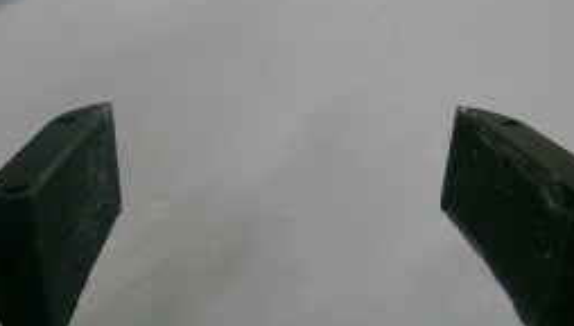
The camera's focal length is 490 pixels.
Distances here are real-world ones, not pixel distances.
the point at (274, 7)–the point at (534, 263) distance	5.3in
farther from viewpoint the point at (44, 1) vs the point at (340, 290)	the point at (44, 1)
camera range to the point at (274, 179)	6.2in
